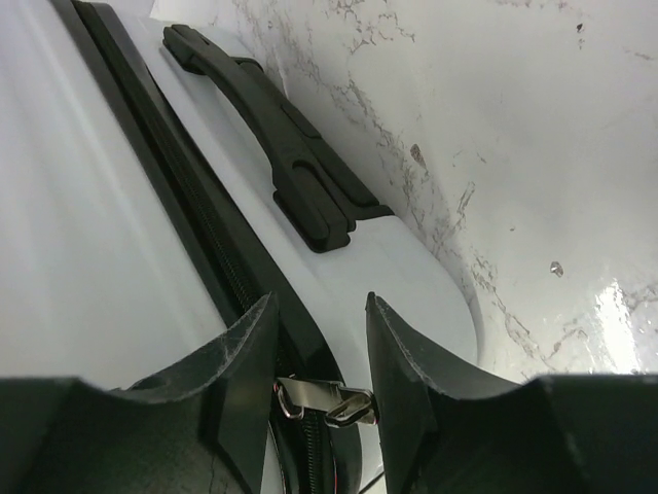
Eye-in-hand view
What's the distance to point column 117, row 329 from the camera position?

140 mm

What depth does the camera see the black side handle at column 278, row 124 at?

215 mm

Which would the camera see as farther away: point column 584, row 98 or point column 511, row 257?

Point column 511, row 257

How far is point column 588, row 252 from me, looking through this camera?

169 mm

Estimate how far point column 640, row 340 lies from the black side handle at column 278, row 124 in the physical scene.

192 mm

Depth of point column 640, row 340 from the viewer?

160 mm

